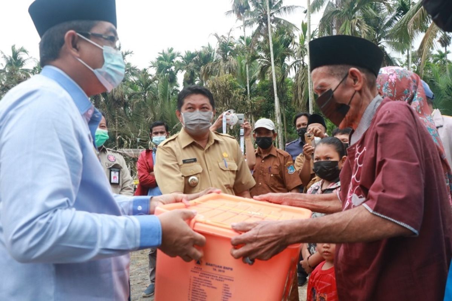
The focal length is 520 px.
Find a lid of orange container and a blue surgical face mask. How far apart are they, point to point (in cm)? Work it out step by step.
Lid of orange container: pixel (232, 212), depth ~ 165.5 cm
Blue surgical face mask: pixel (109, 67), depth ~ 155.1 cm
Difference across the image ~ 57.6 cm
Depth difference = 165.5 - 155.1 = 10.4 cm
Straight-line distance = sqrt(difference across the image**2 + depth difference**2) = sqrt(57.6**2 + 10.4**2) = 58.5 cm
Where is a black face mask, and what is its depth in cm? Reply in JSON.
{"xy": [333, 105], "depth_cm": 170.1}
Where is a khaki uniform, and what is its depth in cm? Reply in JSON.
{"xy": [201, 164], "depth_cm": 249.6}
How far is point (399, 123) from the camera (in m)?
1.476
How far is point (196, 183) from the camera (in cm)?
242.8
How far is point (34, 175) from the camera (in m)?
1.267
